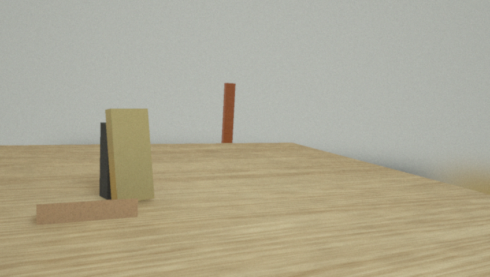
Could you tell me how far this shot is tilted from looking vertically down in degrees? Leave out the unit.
83
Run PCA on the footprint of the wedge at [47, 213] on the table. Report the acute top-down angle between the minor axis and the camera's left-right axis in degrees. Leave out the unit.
65
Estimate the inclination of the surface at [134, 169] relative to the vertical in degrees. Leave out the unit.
11
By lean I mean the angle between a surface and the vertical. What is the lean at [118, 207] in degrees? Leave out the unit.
0
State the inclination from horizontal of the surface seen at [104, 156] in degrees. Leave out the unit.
90
